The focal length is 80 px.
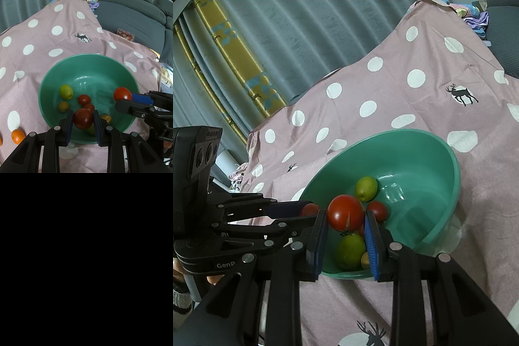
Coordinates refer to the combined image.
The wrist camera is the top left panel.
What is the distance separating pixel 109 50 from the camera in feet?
1.242

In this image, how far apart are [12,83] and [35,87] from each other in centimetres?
14.5

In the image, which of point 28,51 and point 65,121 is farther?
point 28,51

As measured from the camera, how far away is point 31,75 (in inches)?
9.50

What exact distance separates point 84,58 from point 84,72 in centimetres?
4.3

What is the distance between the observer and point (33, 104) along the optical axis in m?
0.188

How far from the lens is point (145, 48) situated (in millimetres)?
423

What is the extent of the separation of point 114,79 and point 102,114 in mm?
102

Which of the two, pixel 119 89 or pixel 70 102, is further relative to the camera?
pixel 70 102

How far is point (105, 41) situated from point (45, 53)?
13.35 inches

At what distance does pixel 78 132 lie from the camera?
159 millimetres

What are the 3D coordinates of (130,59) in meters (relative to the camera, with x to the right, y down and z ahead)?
(0.219, -0.135, 0.367)

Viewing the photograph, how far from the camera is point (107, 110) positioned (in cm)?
20.6

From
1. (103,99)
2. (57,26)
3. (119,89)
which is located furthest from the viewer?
(57,26)

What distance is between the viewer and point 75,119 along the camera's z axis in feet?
0.344

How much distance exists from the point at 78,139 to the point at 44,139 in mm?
61

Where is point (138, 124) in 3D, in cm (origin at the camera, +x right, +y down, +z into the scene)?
(14.6, 10.2, 18.2)

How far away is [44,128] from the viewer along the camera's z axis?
0.158 m

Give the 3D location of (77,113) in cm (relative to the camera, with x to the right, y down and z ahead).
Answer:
(-1.2, 3.6, 10.9)

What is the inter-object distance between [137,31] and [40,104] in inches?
27.09

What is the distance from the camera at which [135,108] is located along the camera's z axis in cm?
8.6

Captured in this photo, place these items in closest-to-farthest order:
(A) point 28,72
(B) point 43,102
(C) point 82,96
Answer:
(B) point 43,102, (C) point 82,96, (A) point 28,72

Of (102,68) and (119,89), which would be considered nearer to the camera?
(119,89)
